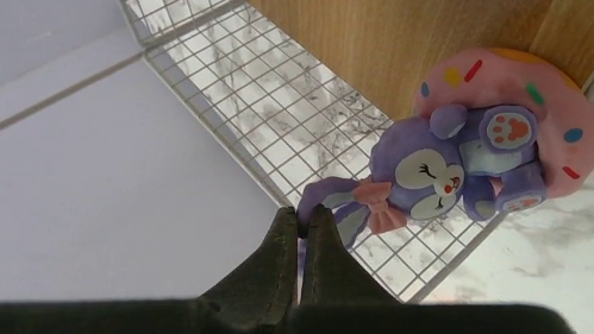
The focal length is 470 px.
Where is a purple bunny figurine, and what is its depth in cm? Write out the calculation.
Pixel: (442, 157)
Endpoints: (303, 194), (534, 149)
Span in pixels = sqrt((534 - 303)^2 + (194 - 149)^2) = 235 px
Real span: about 7.1 cm
Distance = focal length * real span / span in pixels = 470 * 7.1 / 235 = 14.2 cm
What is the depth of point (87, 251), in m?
0.47
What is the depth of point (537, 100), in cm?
13.2
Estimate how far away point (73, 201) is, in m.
0.49
